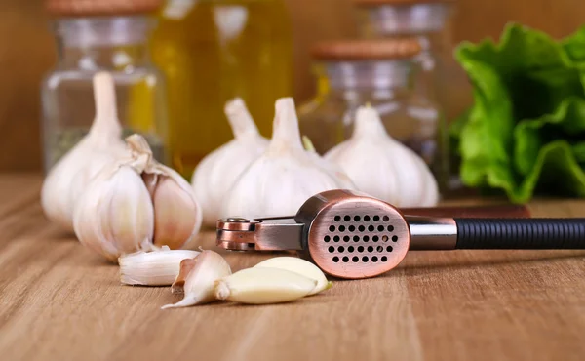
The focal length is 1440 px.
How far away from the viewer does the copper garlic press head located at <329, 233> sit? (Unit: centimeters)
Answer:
approx. 62.2 centimeters
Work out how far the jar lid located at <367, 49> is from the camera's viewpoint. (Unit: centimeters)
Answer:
approx. 82.0 centimeters
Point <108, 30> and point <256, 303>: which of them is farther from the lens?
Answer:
point <108, 30>
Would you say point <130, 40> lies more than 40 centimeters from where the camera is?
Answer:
yes
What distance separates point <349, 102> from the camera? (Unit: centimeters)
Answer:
approx. 84.2 centimeters
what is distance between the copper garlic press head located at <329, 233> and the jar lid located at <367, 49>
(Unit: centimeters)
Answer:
approx. 22.3 centimeters
